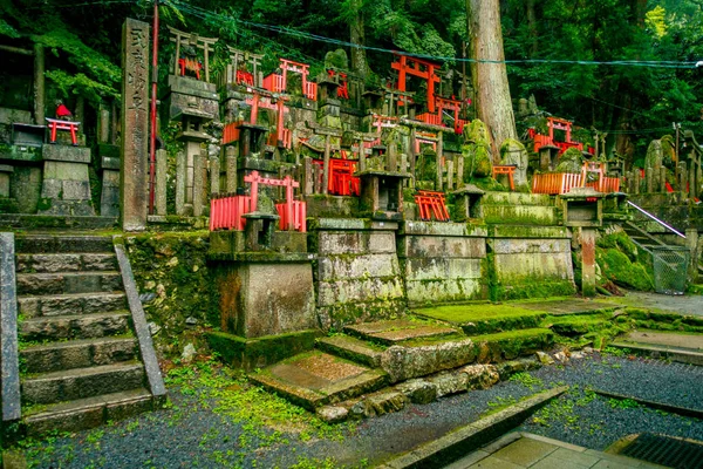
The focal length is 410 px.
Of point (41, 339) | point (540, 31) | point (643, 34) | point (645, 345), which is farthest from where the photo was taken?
point (540, 31)

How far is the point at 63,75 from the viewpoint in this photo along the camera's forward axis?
12602mm

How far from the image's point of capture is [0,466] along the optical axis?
3.16 metres

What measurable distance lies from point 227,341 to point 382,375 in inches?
82.3

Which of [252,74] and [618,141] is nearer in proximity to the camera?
[252,74]

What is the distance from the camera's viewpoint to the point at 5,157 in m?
10.5

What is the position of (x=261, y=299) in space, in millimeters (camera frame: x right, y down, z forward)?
(-1193, 865, 5512)

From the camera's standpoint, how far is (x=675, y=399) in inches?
205

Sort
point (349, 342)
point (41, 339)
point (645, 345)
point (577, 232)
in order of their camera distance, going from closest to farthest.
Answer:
point (41, 339)
point (349, 342)
point (645, 345)
point (577, 232)

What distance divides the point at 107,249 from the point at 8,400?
259 cm

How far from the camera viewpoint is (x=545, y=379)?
5.94 metres

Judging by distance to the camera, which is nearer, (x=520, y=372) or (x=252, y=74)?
(x=520, y=372)

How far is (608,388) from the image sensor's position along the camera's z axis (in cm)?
561

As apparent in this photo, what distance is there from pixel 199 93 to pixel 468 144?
29.6 ft

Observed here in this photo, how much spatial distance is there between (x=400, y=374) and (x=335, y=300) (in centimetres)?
174

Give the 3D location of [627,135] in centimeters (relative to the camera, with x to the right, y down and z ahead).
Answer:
(1625, -583, 2439)

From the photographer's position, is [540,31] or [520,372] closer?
[520,372]

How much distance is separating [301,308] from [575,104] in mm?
28276

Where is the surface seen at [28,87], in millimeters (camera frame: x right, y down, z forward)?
(-11740, -5348, 15062)

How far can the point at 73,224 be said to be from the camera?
7.59m

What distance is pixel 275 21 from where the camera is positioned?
22719 mm

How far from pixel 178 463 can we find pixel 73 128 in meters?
11.1

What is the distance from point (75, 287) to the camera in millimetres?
5230
